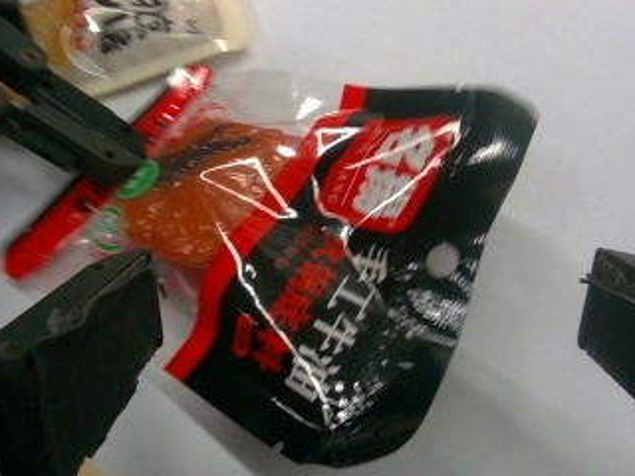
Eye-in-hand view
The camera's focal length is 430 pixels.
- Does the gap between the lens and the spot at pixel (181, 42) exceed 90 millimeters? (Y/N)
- Y
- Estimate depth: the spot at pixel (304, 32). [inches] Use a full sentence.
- The z-distance from the camera to the spot at pixel (304, 32) is 8.4 inches.
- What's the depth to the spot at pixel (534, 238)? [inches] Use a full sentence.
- The z-distance from the camera to the spot at pixel (534, 238) is 5.8 inches.
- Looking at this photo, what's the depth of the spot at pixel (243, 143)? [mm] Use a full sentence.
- In this image, the depth of the spot at pixel (243, 143) is roughly 144 millimeters.
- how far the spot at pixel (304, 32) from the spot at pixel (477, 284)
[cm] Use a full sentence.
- A straight line from the spot at pixel (304, 32) to the spot at pixel (477, 284) would be 14.9 centimeters long.
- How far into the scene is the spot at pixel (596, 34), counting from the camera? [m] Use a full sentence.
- The distance between the lens and the spot at pixel (596, 34) is 0.193 meters.
